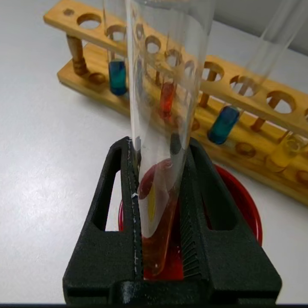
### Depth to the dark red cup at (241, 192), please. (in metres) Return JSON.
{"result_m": 0.171}

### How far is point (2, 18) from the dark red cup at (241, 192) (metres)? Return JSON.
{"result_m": 0.394}

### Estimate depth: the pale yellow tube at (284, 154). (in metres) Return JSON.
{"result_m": 0.253}

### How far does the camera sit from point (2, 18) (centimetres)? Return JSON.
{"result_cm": 37.4}

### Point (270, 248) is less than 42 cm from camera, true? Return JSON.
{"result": true}

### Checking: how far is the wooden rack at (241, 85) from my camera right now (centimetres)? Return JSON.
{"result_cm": 22.4}

